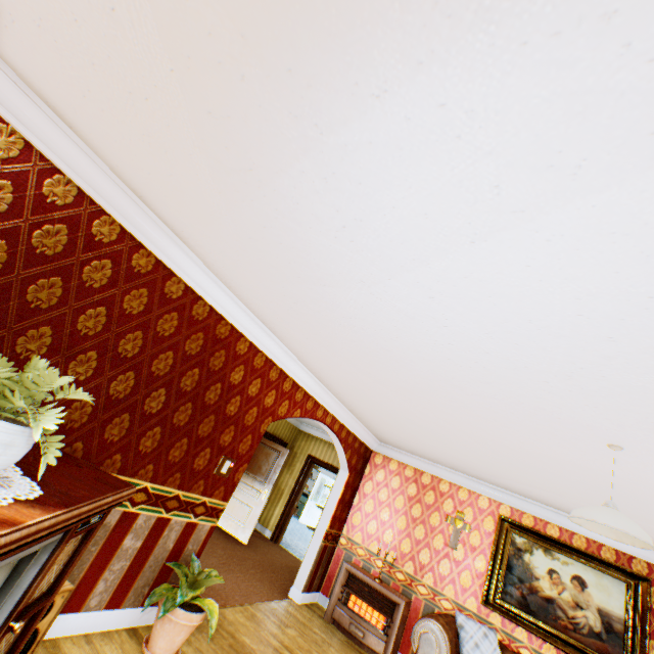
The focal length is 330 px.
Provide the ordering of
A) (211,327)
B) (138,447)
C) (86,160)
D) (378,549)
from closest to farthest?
(86,160) → (138,447) → (211,327) → (378,549)

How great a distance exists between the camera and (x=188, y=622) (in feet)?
10.0

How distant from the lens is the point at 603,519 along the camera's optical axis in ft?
7.61

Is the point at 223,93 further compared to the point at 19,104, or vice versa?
the point at 19,104

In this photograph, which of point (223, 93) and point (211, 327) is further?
point (211, 327)

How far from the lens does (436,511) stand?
628cm

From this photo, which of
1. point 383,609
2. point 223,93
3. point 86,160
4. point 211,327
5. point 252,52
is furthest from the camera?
point 383,609

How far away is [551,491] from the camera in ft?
15.3

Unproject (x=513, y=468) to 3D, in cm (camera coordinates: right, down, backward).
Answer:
(258, 196, -453)

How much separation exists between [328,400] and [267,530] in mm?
6145

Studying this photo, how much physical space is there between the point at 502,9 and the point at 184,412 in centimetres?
359

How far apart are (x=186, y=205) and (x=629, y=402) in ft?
10.7

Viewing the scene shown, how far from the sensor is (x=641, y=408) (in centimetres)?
209

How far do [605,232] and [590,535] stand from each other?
6257 mm

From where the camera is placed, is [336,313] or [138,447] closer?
[336,313]

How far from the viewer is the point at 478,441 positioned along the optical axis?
4180mm

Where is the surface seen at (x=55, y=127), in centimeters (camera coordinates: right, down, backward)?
(-179, -132, -215)

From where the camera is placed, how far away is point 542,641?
4.84 m

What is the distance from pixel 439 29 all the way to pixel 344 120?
44cm

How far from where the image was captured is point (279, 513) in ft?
30.8

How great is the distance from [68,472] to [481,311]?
8.40 ft

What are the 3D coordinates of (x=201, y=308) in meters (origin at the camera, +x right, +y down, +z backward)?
(-1.28, -0.19, -3.34)

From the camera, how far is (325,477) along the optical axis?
1500 centimetres
